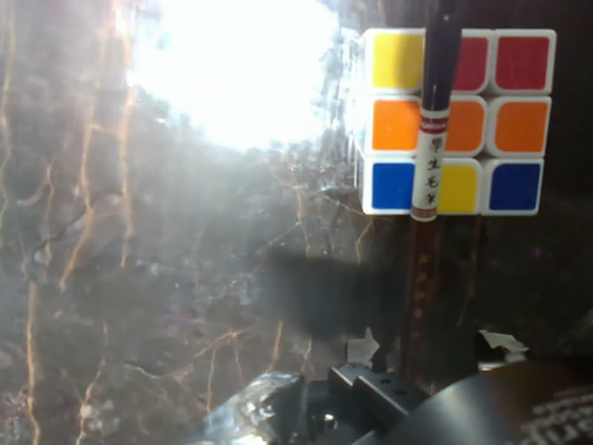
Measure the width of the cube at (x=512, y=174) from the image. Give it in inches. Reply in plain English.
The cube at (x=512, y=174) measures 0.7 in across.
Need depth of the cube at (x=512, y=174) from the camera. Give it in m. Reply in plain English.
The distance between the lens and the cube at (x=512, y=174) is 0.171 m.
